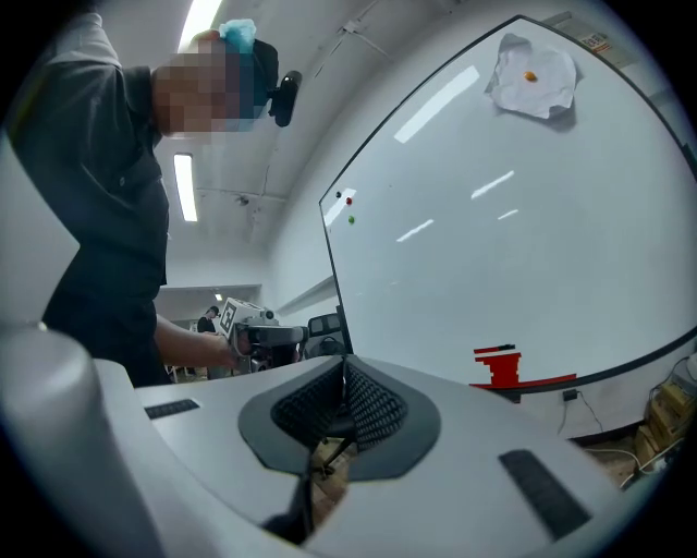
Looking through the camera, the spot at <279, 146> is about 151 cm away.
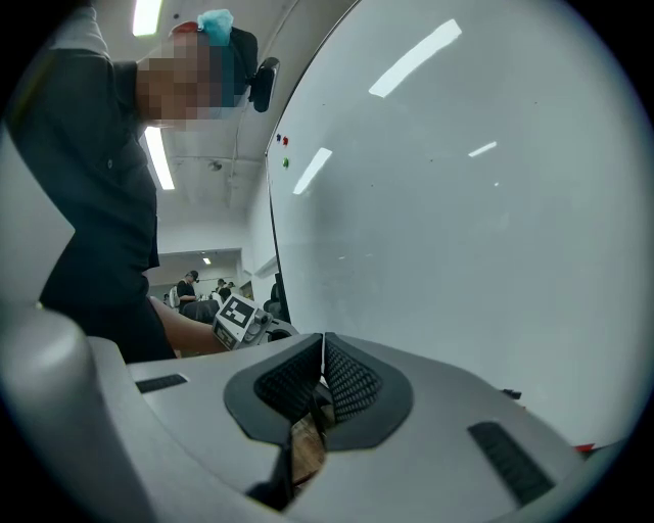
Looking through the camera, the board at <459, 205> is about 11 cm away.
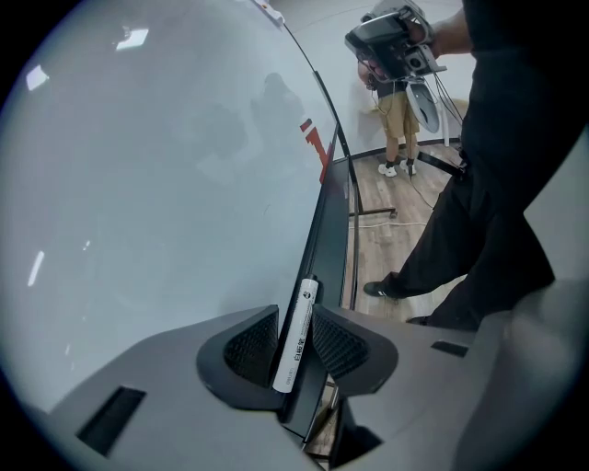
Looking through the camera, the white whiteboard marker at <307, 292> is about 13 cm away.
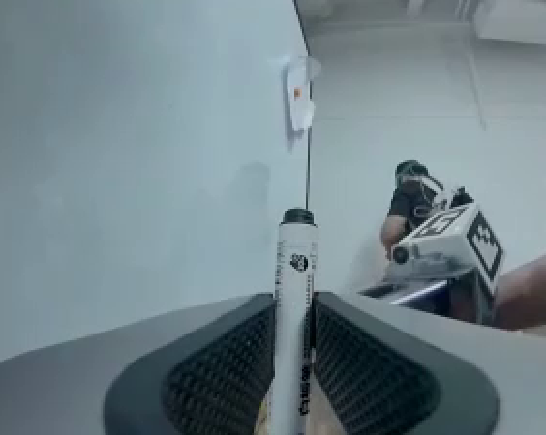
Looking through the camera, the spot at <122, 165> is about 18 cm away.
